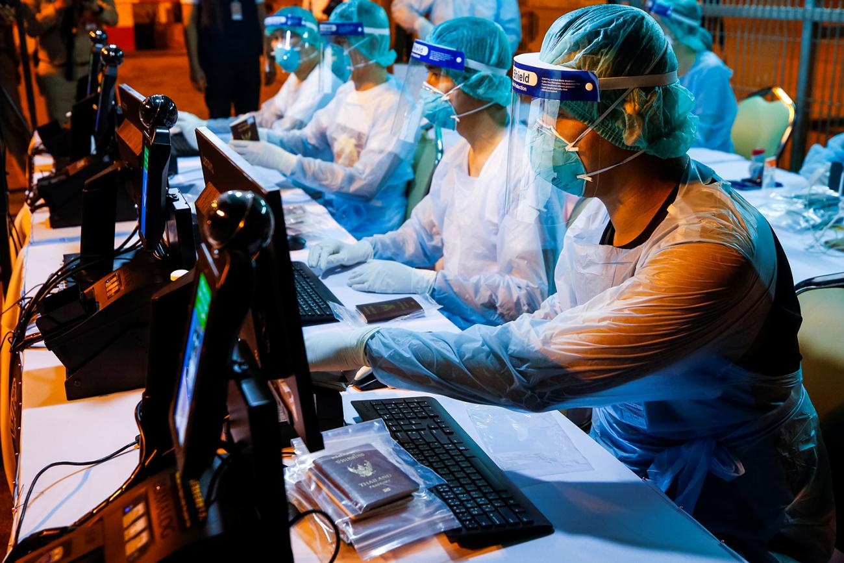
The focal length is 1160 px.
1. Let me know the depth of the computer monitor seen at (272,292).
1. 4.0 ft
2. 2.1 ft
1.
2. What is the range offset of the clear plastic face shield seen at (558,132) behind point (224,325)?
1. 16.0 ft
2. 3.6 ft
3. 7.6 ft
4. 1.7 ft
4.
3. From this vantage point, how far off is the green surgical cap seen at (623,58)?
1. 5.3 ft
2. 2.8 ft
1.
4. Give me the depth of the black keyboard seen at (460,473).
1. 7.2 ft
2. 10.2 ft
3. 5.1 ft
3.
